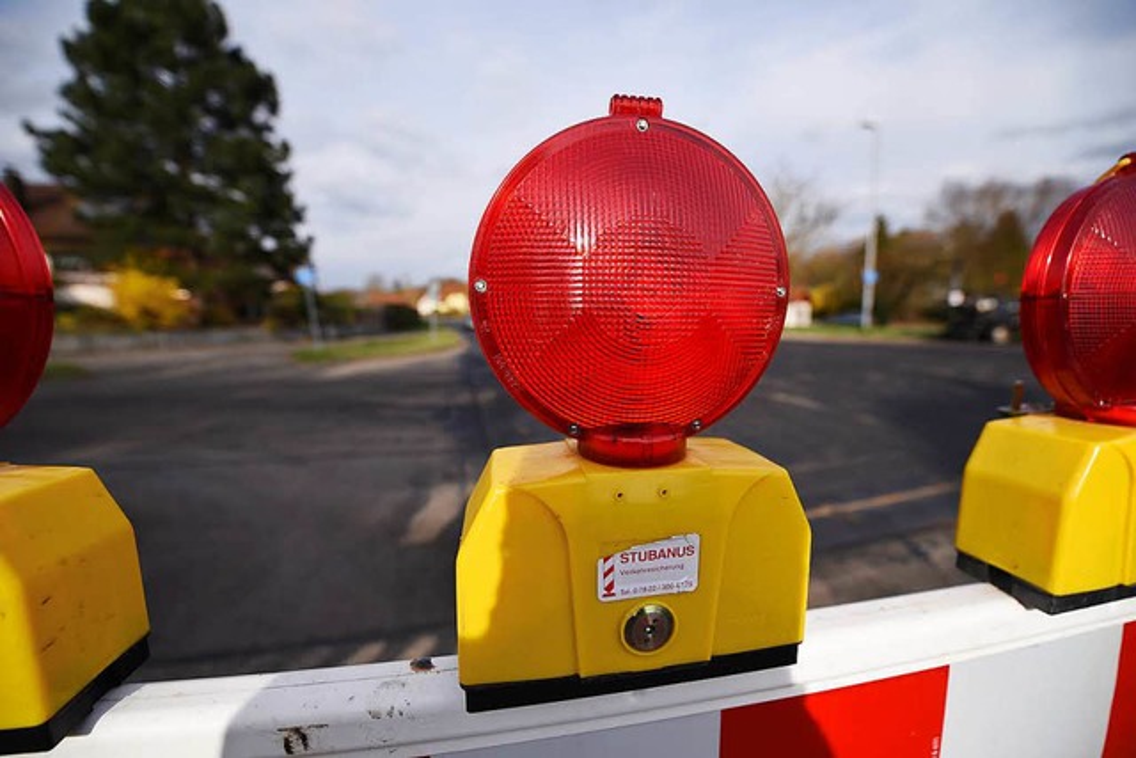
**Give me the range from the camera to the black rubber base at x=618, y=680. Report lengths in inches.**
14.6 inches.

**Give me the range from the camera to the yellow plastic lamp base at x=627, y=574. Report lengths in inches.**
14.1 inches.

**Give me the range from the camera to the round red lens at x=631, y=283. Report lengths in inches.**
13.3 inches.

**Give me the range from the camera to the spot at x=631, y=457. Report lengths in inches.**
14.6 inches.

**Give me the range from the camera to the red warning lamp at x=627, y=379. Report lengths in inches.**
14.0 inches.

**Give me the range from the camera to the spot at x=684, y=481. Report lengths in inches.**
14.2 inches.

